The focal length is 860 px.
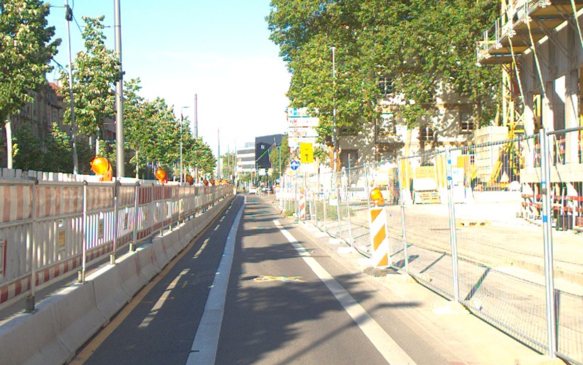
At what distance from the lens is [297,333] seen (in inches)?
371

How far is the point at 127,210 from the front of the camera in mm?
12312

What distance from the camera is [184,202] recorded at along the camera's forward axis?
24.3 m

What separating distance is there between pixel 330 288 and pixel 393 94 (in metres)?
64.6

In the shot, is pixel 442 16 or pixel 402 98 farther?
pixel 402 98

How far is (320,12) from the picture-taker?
7254cm

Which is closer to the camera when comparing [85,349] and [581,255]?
[85,349]

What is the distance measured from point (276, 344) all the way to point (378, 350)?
40.6 inches

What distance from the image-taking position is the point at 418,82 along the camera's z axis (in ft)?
252

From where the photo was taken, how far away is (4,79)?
17530 mm

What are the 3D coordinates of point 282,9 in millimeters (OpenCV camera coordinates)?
(-719, -13230, 69418)

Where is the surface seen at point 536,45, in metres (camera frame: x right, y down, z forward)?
(11.13, -5.93, 39.61)

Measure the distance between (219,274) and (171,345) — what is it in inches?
272

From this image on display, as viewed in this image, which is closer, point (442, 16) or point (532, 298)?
point (532, 298)

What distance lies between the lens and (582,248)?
18.4m

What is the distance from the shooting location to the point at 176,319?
33.1ft

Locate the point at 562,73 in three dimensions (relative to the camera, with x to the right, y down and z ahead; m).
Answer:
(11.12, -4.26, 35.81)

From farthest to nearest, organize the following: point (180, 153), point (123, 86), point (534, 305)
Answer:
point (180, 153), point (123, 86), point (534, 305)

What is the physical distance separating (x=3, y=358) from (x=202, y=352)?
2.62 meters

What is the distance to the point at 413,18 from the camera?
70172 millimetres

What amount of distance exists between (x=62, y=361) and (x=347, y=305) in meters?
5.10

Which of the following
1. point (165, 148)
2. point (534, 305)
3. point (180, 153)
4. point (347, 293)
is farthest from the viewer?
point (180, 153)

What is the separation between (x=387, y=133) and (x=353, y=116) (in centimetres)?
666
